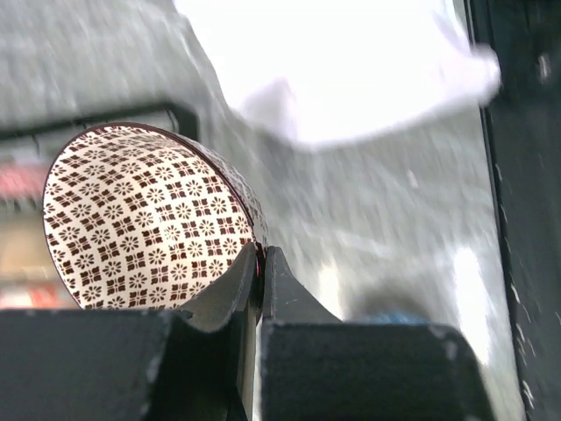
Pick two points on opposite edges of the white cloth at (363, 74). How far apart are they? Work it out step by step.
True span ≈ 28.6 cm
Opposite edges: (217, 74), (499, 74)
Apparent span = 499 - 217 = 282 px
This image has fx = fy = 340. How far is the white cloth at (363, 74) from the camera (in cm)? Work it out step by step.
Depth = focal length * true span / apparent span = 340 * 28.6 / 282 = 34.5 cm
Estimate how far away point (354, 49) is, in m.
0.370
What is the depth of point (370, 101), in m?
0.368
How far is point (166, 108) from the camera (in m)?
0.444
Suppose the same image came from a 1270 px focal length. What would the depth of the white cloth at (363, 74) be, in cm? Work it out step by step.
Depth = focal length * true span / apparent span = 1270 * 28.6 / 282 = 128.8 cm
